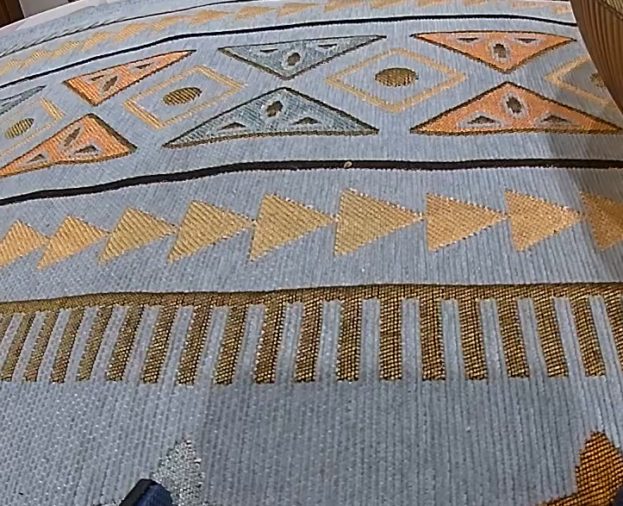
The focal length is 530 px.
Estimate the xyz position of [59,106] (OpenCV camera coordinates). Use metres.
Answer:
(-0.142, -0.086, 0.268)

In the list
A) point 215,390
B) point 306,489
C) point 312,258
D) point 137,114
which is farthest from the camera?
point 137,114

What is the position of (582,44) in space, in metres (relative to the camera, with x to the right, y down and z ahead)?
(0.137, -0.117, 0.241)

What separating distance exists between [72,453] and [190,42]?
23.8cm

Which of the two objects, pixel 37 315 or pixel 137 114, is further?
pixel 137 114

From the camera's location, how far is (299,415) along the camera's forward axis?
0.123m

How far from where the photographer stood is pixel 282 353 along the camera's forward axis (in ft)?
0.448

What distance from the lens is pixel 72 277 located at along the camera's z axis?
170 mm

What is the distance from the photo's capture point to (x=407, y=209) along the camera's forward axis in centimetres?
17.0

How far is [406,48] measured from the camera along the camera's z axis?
9.85 inches

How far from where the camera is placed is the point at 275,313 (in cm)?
14.7

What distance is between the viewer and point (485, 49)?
0.242 metres

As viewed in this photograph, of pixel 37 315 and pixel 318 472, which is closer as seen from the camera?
pixel 318 472

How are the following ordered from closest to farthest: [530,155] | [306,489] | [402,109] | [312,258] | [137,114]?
[306,489] < [312,258] < [530,155] < [402,109] < [137,114]

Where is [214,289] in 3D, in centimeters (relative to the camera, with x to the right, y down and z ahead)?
(-2.9, 1.0, 15.6)

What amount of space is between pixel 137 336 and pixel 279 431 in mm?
53

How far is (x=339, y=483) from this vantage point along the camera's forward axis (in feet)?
0.359

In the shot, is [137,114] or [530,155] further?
[137,114]

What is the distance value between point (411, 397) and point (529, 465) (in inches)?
1.29

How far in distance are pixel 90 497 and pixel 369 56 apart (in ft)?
0.724

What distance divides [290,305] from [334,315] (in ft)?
0.043

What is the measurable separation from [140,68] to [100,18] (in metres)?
0.156

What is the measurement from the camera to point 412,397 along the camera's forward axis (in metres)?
0.122
